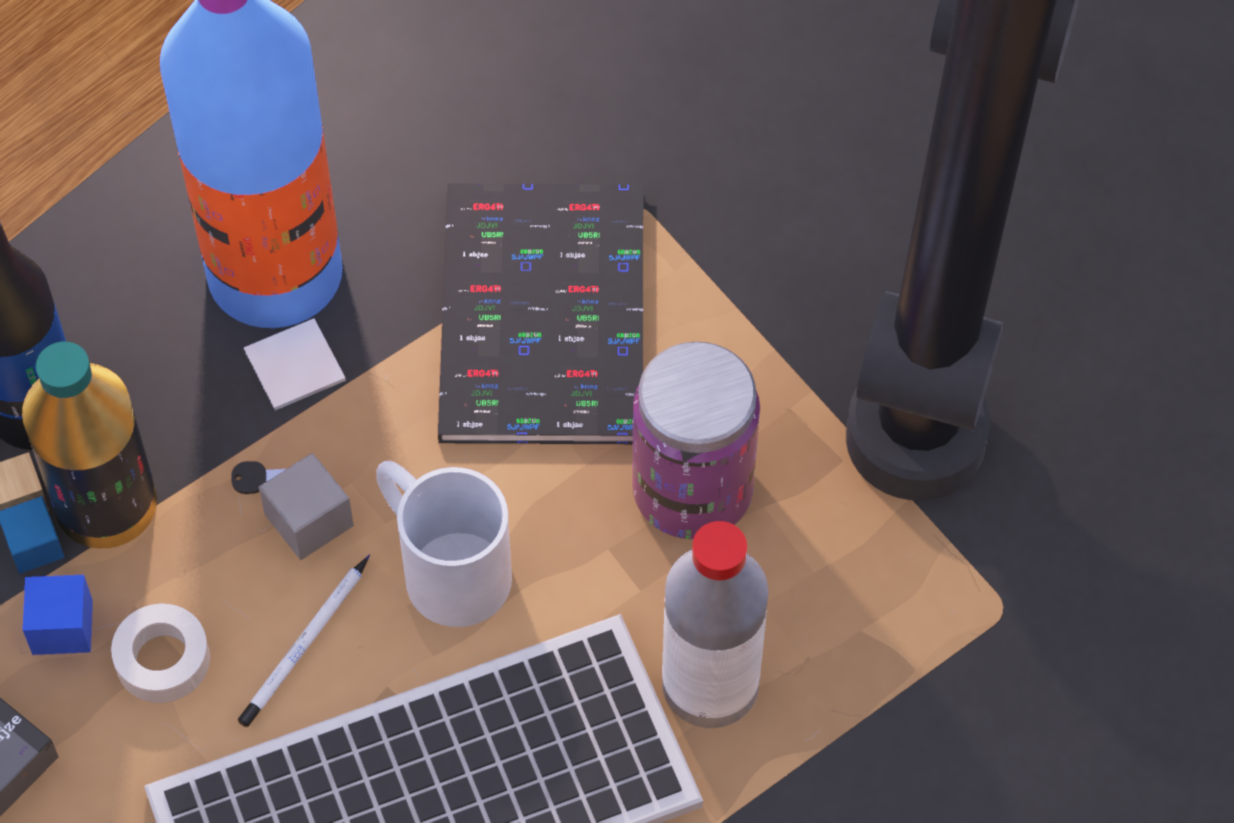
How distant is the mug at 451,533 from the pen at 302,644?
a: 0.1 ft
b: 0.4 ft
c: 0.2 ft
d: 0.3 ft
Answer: b
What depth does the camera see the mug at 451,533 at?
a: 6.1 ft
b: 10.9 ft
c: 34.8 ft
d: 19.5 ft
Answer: a
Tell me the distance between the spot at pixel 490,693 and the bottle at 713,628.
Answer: 0.6 ft.
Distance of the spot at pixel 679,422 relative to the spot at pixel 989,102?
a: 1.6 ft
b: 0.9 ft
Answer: b
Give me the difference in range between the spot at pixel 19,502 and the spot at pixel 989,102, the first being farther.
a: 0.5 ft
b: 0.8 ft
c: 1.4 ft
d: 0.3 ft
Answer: b
